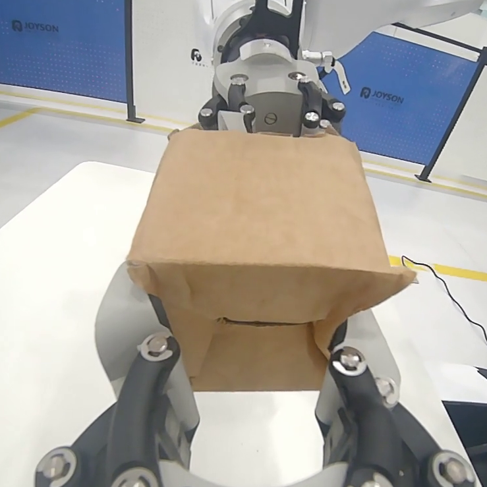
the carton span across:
77 mm.
